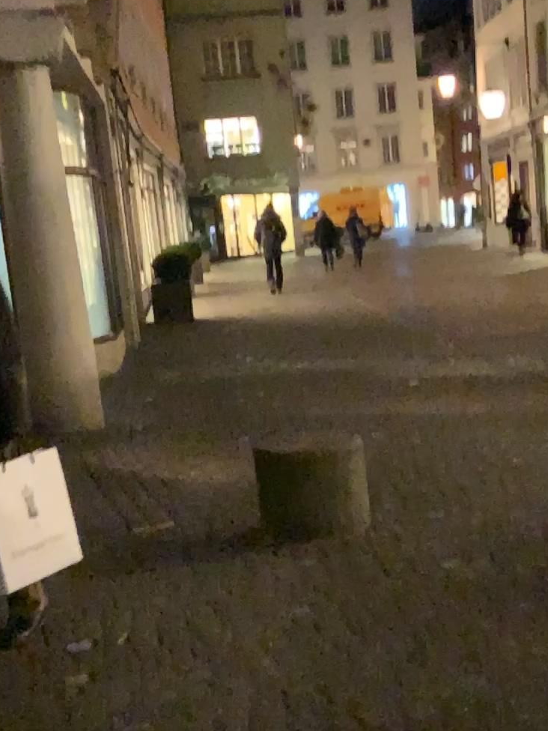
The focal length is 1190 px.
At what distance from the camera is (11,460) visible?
402 cm

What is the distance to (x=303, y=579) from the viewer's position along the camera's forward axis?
433 cm

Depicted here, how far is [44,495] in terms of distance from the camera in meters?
4.09

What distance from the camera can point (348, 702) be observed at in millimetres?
3136

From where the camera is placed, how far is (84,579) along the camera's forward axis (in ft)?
15.6

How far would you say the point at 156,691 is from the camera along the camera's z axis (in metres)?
3.40
